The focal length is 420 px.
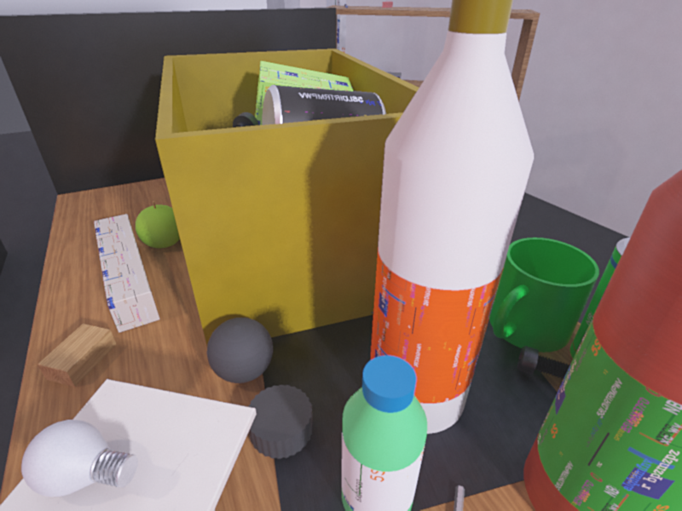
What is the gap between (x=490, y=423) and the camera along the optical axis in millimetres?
357

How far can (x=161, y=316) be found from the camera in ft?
1.533

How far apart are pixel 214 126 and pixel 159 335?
1.190ft

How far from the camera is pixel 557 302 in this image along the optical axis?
389 mm

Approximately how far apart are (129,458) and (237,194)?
20.1 centimetres

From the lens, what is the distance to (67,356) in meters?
0.389

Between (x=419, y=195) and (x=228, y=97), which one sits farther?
(x=228, y=97)

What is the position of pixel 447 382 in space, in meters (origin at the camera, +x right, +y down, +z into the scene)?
(0.081, 0.097, 0.314)

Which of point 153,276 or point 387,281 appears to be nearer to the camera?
point 387,281

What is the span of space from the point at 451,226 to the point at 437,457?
7.98 inches

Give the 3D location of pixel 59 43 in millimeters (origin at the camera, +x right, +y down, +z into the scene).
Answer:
(-448, -338, 661)

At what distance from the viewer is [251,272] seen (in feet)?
1.274

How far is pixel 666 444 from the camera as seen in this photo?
206 millimetres

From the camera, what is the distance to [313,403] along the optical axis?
0.373m

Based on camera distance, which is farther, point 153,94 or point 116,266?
point 153,94

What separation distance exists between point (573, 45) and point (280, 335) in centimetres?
269.8

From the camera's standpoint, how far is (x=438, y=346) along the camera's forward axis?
11.44 inches
